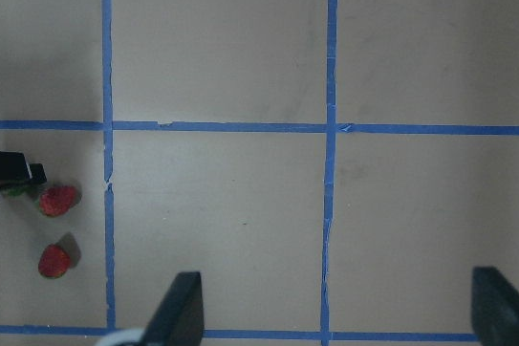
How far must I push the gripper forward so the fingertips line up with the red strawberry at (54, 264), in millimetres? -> The red strawberry at (54, 264): 293 mm.
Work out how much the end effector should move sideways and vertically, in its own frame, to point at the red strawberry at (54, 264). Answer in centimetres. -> Shift 27.6 cm to the left and 12.6 cm down.
